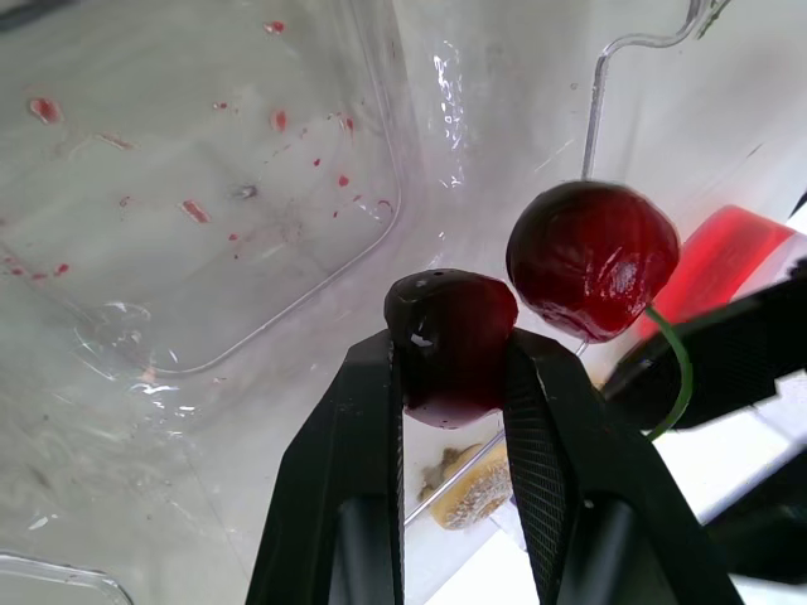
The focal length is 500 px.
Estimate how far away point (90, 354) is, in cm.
12.9
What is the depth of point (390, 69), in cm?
14.0
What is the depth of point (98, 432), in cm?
14.1
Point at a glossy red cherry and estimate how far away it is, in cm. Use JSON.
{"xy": [593, 248], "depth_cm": 8.8}
